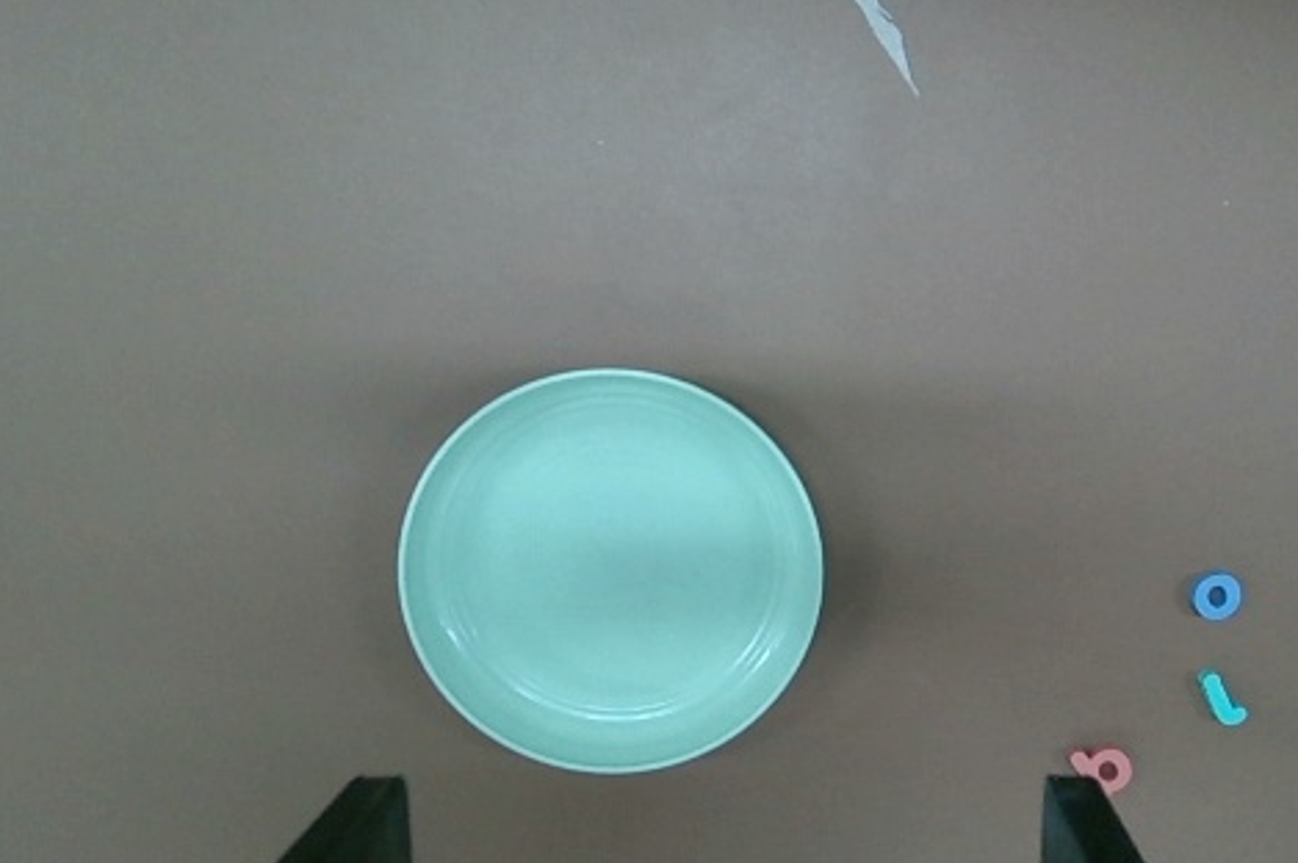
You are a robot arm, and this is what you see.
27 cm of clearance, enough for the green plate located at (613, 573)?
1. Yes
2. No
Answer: 1.
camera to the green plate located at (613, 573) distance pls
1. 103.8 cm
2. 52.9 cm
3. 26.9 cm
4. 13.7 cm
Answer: 2.
